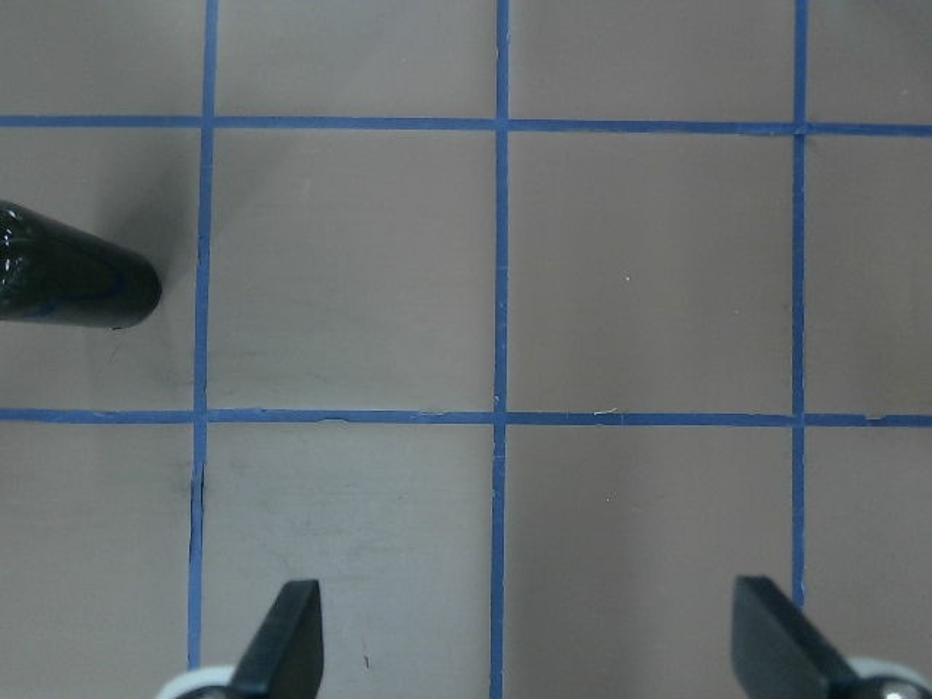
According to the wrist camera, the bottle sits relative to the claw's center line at eight centimetres up.
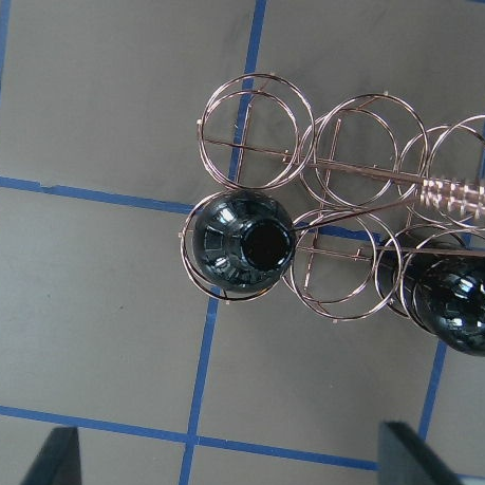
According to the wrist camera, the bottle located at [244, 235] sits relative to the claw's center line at six centimetres up.
